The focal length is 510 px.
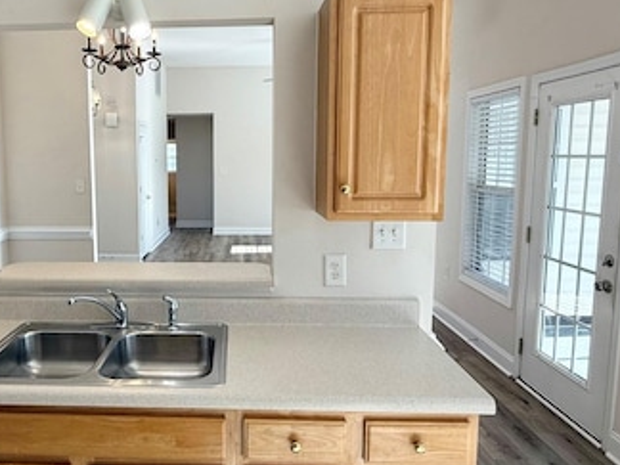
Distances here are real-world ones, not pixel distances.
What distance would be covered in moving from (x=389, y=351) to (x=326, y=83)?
948 millimetres

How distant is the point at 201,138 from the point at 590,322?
25.9ft

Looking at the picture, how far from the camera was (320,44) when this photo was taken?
1.87 metres

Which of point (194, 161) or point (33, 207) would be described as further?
point (194, 161)

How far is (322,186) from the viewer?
1855mm

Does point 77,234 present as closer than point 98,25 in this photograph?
No

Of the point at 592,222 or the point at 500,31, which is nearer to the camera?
the point at 592,222

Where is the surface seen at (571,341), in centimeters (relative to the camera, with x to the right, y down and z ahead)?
(146, 62, 333)

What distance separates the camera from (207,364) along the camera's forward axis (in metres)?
1.78

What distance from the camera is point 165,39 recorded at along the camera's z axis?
19.8 ft

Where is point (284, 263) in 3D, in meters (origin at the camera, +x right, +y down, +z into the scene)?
(-0.12, 0.12, 2.02)

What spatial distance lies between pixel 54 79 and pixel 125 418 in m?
3.55

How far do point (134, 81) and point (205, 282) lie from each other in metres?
4.47

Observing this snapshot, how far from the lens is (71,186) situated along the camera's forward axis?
3.97m

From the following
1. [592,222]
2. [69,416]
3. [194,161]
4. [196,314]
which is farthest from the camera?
[194,161]

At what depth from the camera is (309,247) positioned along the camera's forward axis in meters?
2.03

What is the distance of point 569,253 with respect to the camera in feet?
10.8

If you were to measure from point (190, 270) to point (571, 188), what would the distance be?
2.34m

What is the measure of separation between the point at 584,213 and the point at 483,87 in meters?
1.48

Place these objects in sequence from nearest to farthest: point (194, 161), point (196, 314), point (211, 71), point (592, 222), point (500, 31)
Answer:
point (196, 314) → point (592, 222) → point (500, 31) → point (211, 71) → point (194, 161)

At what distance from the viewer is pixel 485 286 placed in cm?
427

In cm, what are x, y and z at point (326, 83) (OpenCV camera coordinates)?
(4, -52, 177)

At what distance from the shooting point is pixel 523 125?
12.1 feet
